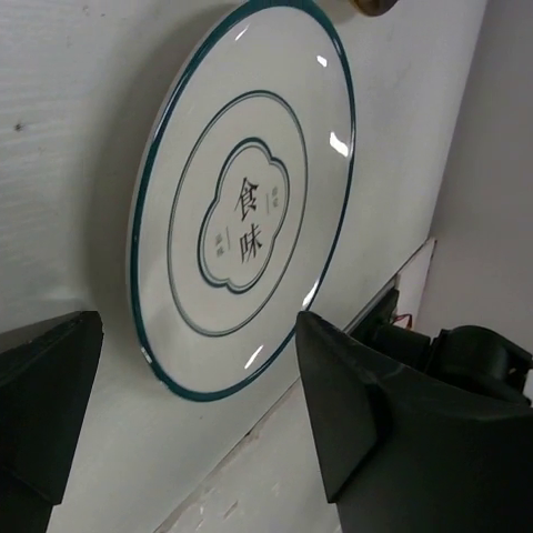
How far apart sideways are the gripper tips and the white plate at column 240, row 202, and in what direction?
Answer: My estimate is 16 mm to the right.
Determine the axial distance between the fingertips and the white plate.
Answer: About 73 mm.
